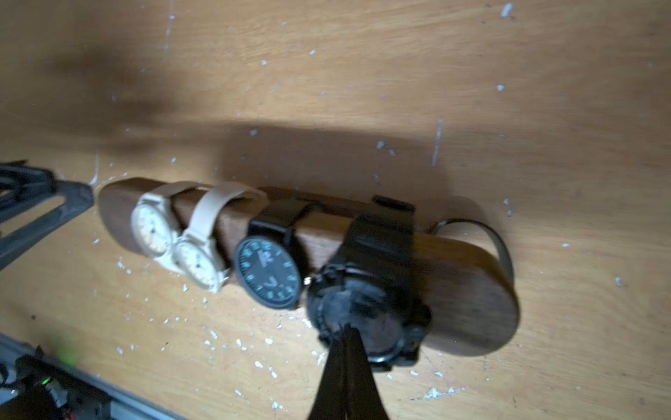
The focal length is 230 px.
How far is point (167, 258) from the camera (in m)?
0.139
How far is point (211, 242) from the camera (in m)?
0.126
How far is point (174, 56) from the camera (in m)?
0.235
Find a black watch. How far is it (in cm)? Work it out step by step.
Location: (269, 258)
Edge pixels: (237, 245), (306, 257)
Size in pixels = sqrt((306 - 237)^2 + (257 - 245)^2) = 70 px
Actual size ≈ 3.6 cm
Depth = focal length * actual size / size in pixels = 230 * 3.6 / 70 = 11.8 cm
